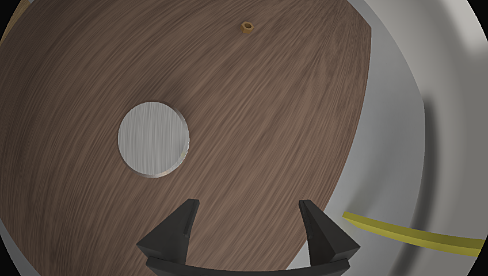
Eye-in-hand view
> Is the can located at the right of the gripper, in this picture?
no
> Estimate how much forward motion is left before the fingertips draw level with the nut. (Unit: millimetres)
Moving straight along its axis, the tool tip reaches the level of the nut after 211 millimeters.
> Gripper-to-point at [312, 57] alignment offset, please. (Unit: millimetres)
The horizontal and vertical correction to target the point at [312, 57] is 123 millimeters to the right and 117 millimeters up.
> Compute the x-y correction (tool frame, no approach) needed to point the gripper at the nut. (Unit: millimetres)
The planar move that aligns the end effector with the nut is 4 millimeters to the left and 165 millimeters up.
